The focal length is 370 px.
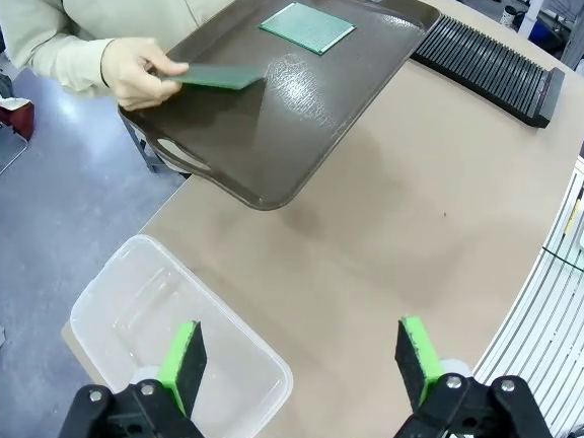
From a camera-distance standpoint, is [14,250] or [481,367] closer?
[481,367]

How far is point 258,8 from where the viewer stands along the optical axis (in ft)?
1.738

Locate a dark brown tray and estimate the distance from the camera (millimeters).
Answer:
(281, 139), 415 millimeters

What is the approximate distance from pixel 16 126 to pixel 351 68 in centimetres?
229.3

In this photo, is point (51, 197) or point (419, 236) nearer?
point (419, 236)

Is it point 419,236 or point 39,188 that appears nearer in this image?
point 419,236

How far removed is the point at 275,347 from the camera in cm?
54.1

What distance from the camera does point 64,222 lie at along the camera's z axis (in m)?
1.684

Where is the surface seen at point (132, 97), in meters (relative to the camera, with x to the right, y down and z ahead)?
(-0.202, -0.151, 0.413)

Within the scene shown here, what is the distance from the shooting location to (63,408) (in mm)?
1357

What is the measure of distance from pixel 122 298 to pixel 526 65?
965 millimetres

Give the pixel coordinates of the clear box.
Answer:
(159, 333)

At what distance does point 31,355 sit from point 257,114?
6.084ft

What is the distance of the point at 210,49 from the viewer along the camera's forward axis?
50.0 centimetres

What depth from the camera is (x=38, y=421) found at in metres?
1.326

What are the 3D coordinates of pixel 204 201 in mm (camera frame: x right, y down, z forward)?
(-157, -32, 643)

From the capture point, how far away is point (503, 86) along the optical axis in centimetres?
64.6

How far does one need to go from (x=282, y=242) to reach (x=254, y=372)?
21.4 cm

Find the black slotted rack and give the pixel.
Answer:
(488, 63)

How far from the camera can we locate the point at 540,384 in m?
0.572
